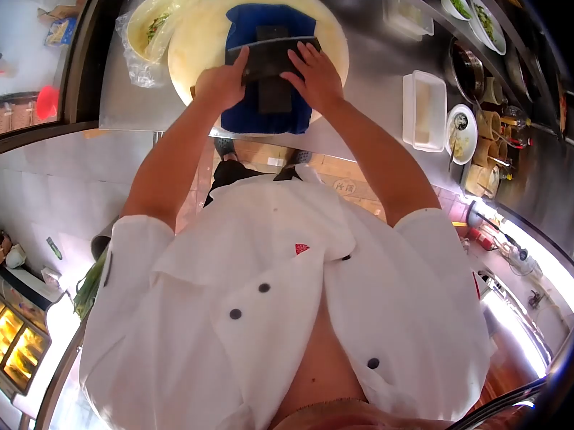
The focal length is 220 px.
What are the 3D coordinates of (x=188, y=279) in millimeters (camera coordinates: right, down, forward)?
(-94, 64, 193)

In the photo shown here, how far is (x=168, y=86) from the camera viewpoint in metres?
0.478

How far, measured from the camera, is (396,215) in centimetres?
32.7

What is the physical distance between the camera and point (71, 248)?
1382mm

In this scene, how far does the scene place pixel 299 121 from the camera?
20.34 inches

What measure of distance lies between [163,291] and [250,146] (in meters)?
1.265

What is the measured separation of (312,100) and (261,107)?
117mm

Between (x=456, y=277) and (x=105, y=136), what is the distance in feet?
6.168

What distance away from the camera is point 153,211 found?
287 millimetres

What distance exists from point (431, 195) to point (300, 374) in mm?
306

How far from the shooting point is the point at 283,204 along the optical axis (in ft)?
1.131

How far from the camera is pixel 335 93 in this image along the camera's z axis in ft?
1.327

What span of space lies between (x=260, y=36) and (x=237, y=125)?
229 millimetres

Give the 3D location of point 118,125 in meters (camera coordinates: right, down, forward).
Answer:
(-0.501, -0.271, 0.481)

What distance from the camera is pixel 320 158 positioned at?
1541 millimetres

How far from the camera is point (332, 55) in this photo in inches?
17.73

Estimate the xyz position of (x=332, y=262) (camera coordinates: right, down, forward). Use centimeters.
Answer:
(5.3, 5.6, 24.9)

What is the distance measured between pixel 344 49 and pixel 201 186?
1.195 m
